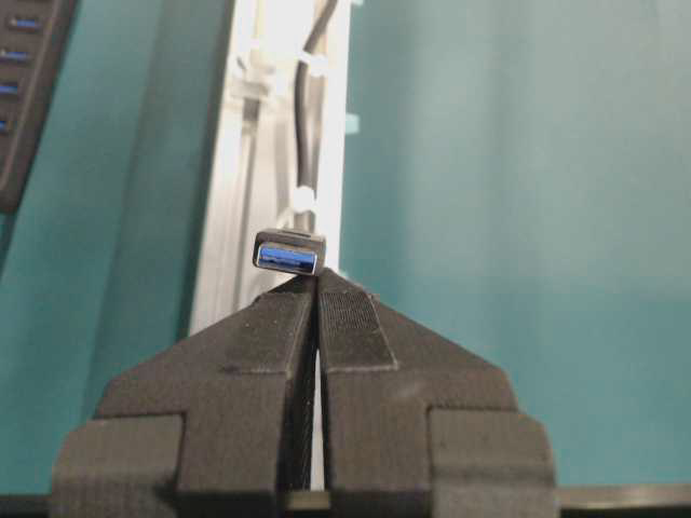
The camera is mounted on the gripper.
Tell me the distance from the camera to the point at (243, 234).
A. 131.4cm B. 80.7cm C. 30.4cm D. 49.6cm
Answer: C.
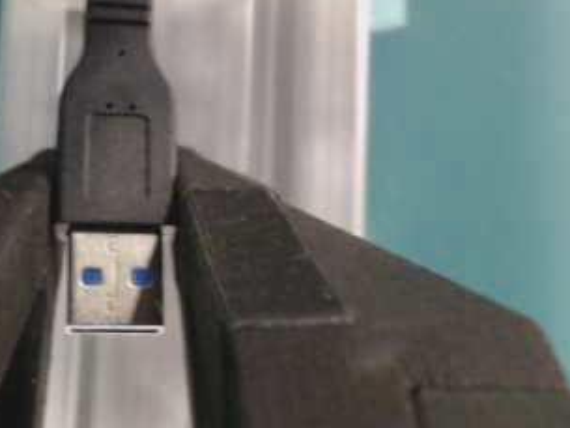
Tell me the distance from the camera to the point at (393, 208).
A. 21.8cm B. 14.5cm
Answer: A.
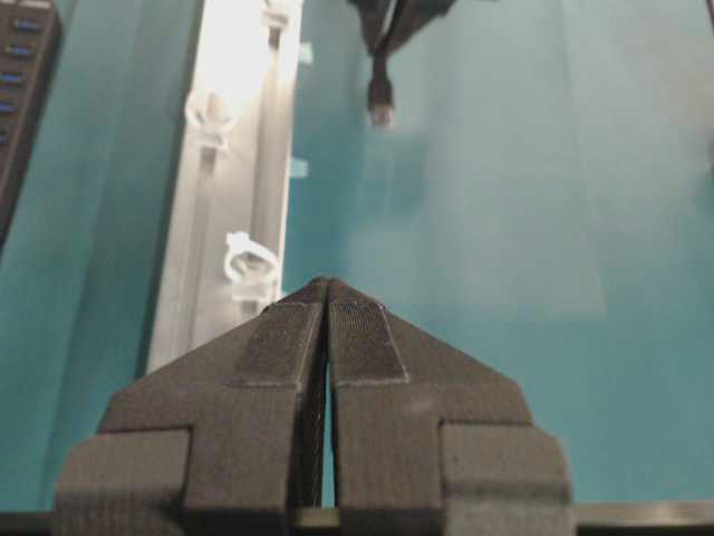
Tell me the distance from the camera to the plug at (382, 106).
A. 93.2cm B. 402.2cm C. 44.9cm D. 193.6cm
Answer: C.
